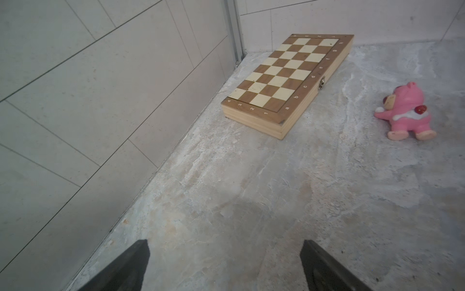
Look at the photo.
1. Which way should the end effector shift to line up with the small pink toy, left or right? Answer in JSON.
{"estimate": "right"}
2. How much farther forward along the approach axis is the small pink toy than the fingertips in inches? A rough figure will do. Answer in JSON.
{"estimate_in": 5}
3. up/down in my cam frame to face the small pink toy
Answer in JSON.
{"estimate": "up"}
